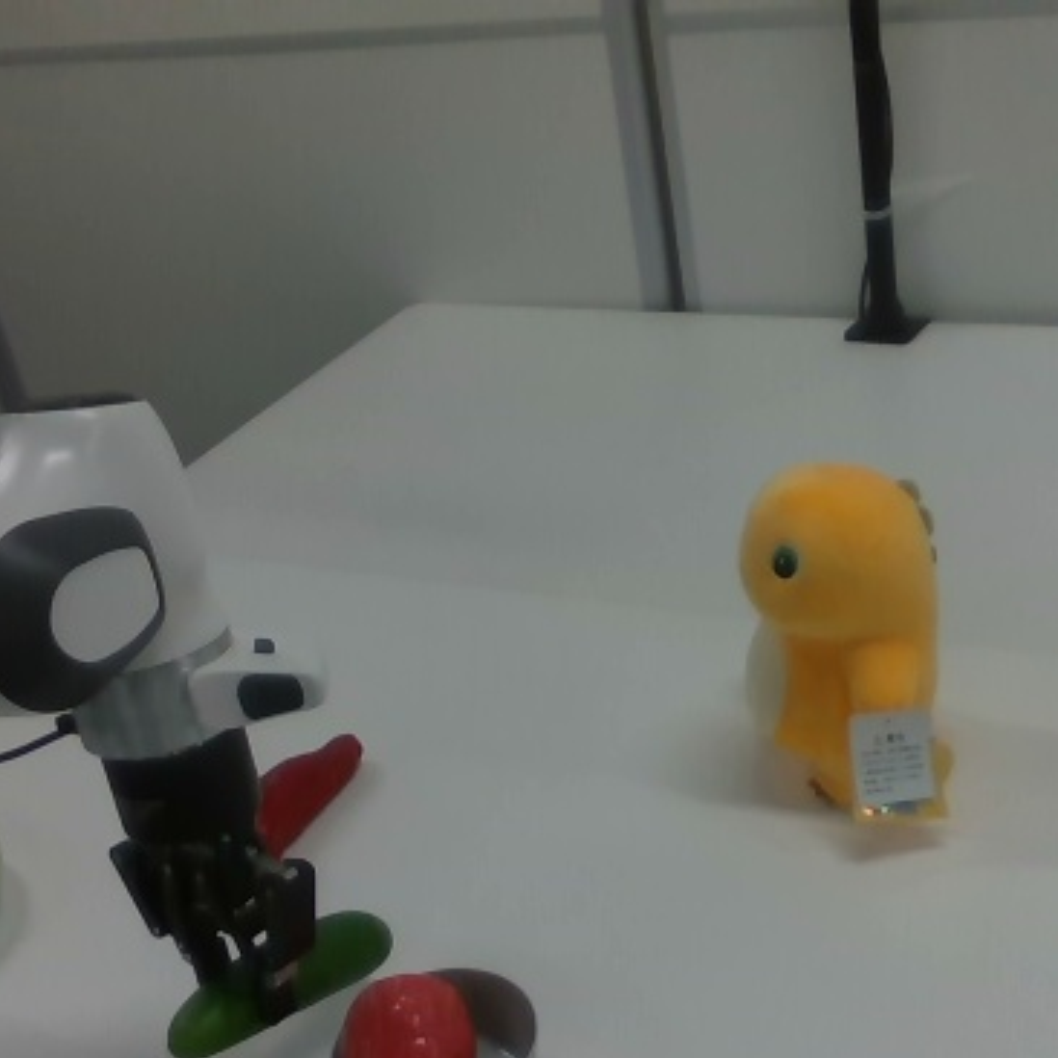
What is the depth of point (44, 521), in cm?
79.1
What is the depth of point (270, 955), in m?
0.944
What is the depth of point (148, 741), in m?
0.884
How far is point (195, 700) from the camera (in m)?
0.884
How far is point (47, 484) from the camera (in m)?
0.806
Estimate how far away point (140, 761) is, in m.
0.922
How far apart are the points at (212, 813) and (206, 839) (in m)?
0.015
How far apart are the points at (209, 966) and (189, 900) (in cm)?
5.2
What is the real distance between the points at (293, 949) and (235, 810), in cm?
8.4
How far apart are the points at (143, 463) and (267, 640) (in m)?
0.122
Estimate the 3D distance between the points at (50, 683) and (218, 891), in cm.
19.3
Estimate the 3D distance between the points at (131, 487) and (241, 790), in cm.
17.6
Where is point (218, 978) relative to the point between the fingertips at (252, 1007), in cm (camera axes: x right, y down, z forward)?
-2.1, -1.5, 0.6
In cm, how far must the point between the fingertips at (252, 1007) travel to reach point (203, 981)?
3.1
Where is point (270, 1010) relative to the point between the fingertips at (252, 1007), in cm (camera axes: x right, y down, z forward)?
1.6, -0.4, -2.9
